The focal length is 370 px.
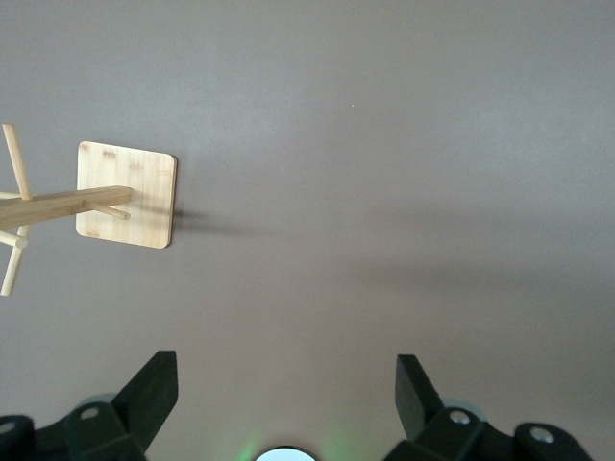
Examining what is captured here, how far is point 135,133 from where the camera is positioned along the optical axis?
2.000 ft

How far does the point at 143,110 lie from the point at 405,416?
2.038ft

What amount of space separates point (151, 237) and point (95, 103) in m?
0.236

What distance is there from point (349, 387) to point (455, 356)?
19.9cm

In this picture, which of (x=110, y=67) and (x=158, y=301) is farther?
(x=158, y=301)

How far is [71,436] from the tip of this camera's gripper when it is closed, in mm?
85

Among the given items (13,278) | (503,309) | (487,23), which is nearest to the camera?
(13,278)

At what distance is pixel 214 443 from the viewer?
0.718 metres

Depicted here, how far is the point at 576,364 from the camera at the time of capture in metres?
0.662

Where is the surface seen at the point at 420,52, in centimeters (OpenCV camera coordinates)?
(17.0, -28.2, 57.2)

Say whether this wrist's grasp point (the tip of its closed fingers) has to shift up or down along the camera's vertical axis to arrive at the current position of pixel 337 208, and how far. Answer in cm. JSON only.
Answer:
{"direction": "up", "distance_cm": 10.5}

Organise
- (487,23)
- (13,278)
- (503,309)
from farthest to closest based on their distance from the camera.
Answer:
(503,309), (487,23), (13,278)

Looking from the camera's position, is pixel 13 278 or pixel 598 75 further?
pixel 598 75

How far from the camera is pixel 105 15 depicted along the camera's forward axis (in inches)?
22.72

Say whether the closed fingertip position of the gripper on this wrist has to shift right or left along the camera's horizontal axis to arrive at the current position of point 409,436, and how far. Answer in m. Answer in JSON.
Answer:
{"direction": "right", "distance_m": 0.044}

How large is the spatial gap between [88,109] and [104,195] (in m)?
0.174

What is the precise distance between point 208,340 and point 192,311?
61 millimetres

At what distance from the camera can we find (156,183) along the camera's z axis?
0.614 m

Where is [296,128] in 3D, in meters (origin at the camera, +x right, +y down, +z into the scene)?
(-0.023, -0.172, 0.600)

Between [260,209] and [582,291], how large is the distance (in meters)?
0.570

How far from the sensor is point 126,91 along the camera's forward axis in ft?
1.960

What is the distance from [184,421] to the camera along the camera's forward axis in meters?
0.711

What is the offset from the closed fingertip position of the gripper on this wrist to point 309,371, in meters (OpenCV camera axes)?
(0.009, 0.188, 0.517)

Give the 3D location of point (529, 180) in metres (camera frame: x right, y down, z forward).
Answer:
(0.358, -0.089, 0.603)

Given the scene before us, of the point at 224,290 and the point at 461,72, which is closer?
the point at 461,72

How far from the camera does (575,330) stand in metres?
0.650

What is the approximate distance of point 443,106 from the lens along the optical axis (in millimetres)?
586
